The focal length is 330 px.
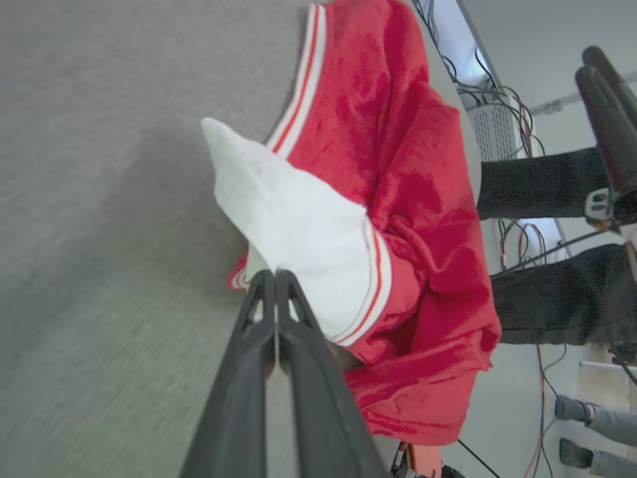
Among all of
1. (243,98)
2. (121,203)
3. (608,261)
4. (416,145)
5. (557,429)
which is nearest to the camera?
(121,203)

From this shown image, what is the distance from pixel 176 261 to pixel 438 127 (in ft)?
0.715

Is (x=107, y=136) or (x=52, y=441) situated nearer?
(x=52, y=441)

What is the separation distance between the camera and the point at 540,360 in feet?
6.257

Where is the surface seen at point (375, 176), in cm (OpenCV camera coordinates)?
(4.6, -5.1, 27.8)

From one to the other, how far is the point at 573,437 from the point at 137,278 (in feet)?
9.538

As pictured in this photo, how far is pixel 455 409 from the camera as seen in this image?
0.238 m

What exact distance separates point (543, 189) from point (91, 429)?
102.3 cm

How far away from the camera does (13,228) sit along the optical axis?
0.348 feet

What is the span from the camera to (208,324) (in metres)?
0.155

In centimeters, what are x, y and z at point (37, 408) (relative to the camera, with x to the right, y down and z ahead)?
(-10.3, 6.3, 10.2)

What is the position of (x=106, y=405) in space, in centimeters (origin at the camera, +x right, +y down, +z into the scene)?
(-8.6, 6.8, 11.8)

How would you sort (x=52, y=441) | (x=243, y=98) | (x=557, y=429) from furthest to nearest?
1. (x=557, y=429)
2. (x=243, y=98)
3. (x=52, y=441)

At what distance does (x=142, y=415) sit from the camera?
0.416 feet

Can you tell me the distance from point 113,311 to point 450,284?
0.229 metres

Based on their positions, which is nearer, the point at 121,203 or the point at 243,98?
the point at 121,203

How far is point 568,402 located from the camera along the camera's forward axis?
1999 mm

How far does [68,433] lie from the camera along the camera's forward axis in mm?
107

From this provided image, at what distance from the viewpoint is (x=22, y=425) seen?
9.8 cm

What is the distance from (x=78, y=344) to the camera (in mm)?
114

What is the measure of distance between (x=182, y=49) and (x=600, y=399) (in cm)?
330.6

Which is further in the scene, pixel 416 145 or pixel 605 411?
pixel 605 411
